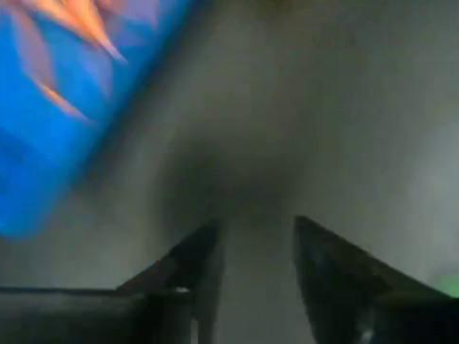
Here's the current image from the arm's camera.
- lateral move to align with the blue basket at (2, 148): Left 11.0 centimeters
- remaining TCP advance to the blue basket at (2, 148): 3.7 centimeters
